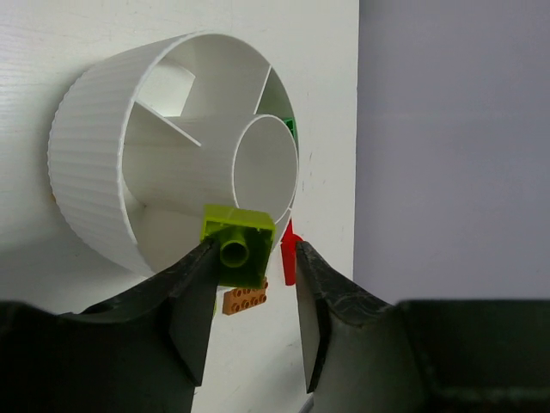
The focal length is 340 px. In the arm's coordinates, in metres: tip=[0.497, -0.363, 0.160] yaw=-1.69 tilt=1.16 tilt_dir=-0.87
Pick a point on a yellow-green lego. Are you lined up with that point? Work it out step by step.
Yellow-green lego: pixel (245, 232)
Spot straight below the gripper: (256, 247)
Error right in the image ~ -0.004 m
Error up in the image ~ 0.007 m
Image right, in the arm's axes = (cos(yaw), sin(yaw)) = (cos(-1.69), sin(-1.69)) = (-0.119, -0.993)
Image up, in the arm's axes = (-sin(yaw), cos(yaw)) = (0.993, -0.119)
Move = error right * image right + error up * image up = -0.004 * (-0.119, -0.993) + 0.007 * (0.993, -0.119) = (0.007, 0.003) m
New position = tip + move = (0.497, -0.363) + (0.007, 0.003) = (0.504, -0.360) m
Distance to move = sqrt(0.007**2 + 0.003**2) = 0.008 m
Lined up (within 0.02 m)? 0.008 < 0.02, so yes
